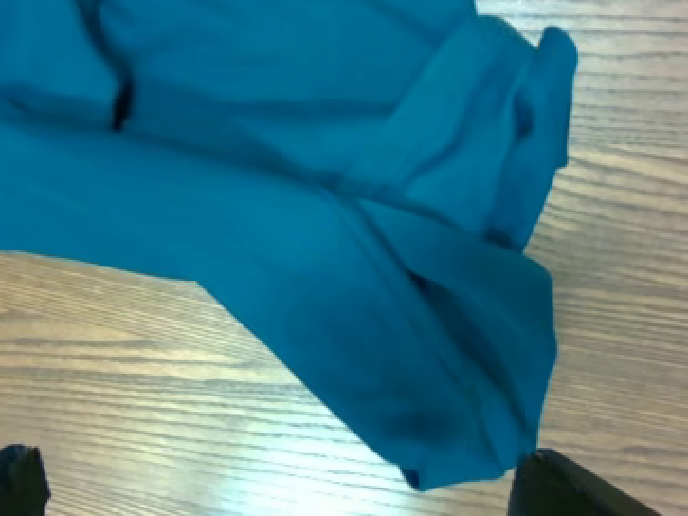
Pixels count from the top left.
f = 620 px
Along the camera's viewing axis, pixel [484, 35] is 13in out.
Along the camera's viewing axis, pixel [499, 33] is 13in out.
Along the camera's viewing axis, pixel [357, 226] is 13in out.
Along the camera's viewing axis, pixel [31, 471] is 3in out.
